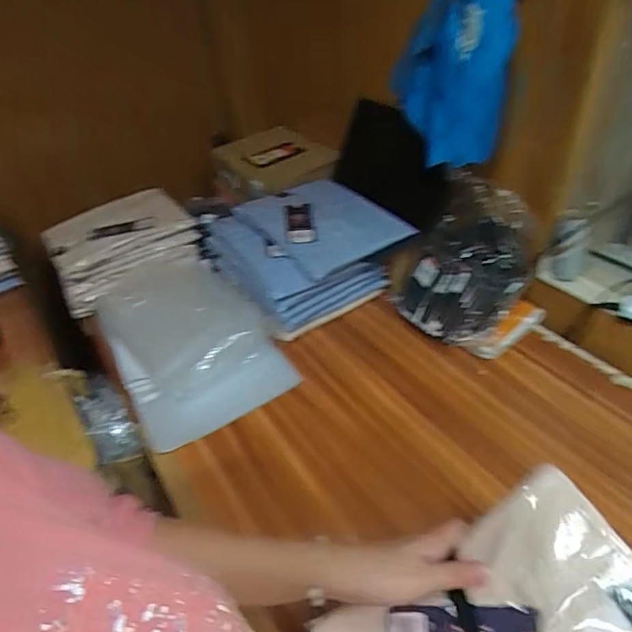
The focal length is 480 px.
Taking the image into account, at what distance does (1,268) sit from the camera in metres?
0.966

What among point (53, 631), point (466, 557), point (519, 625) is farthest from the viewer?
point (466, 557)

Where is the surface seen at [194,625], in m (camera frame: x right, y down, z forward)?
(-0.059, 0.151, 0.232)

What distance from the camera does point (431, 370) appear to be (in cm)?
73.7

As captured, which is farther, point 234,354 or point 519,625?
point 234,354

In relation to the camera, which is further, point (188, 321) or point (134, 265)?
point (134, 265)

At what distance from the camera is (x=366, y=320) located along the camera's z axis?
83.2 centimetres

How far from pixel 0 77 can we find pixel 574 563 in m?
1.125

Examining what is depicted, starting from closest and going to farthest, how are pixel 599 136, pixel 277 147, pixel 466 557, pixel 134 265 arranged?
pixel 466 557
pixel 599 136
pixel 134 265
pixel 277 147

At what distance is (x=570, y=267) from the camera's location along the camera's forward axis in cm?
74.9

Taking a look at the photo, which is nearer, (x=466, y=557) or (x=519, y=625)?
(x=519, y=625)

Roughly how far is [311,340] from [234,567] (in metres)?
0.467

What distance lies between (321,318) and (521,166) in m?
0.403

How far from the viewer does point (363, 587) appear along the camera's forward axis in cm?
36.0

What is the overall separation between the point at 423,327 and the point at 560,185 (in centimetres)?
30.3

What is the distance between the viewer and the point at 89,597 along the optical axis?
21.0 centimetres

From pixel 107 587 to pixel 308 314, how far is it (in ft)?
1.991

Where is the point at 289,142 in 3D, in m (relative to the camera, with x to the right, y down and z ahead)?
(-0.062, -0.406, 1.119)

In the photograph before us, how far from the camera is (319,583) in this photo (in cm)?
36.4

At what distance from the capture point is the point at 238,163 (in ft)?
3.506

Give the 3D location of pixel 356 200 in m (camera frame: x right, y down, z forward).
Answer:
(0.075, -0.212, 0.879)

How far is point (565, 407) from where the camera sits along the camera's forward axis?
66.4 cm

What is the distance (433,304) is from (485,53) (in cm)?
35.4
